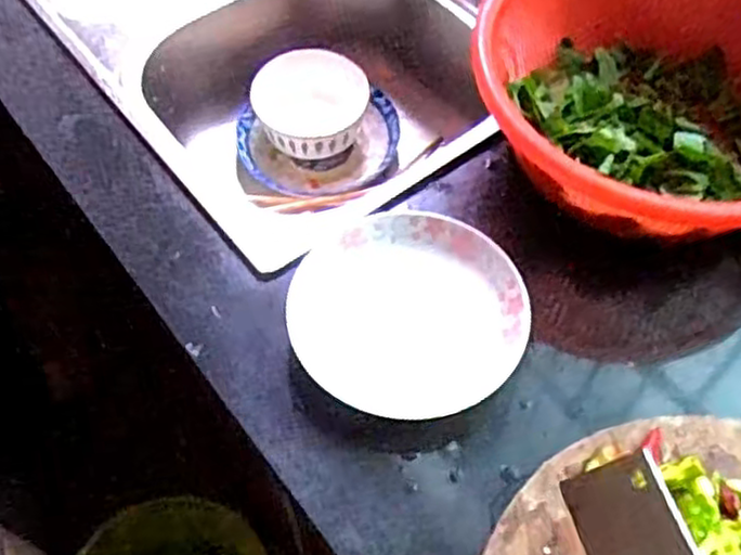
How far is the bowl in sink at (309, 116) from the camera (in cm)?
88.7
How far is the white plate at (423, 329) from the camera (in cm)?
59.0
